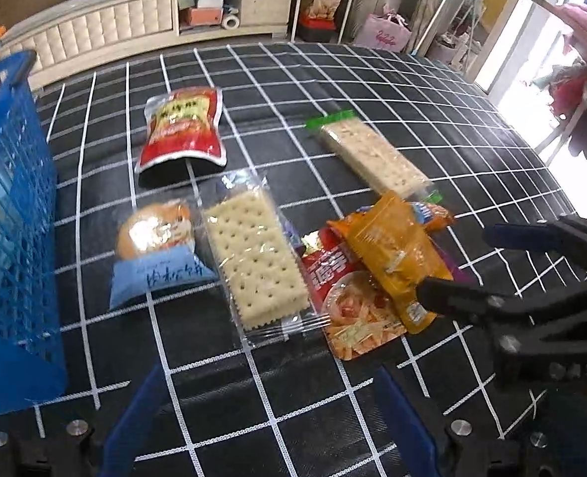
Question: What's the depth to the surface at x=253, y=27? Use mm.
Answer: 1348 mm.

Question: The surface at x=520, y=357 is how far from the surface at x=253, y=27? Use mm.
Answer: 1761 mm.

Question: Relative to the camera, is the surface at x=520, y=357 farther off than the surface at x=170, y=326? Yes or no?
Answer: No.

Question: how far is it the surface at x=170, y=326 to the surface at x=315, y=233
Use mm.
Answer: 117 mm.

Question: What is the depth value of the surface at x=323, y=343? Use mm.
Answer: 179 mm.

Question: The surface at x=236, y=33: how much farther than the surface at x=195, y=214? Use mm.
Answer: 1122 mm.

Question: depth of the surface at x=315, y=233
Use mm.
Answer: 218 mm.

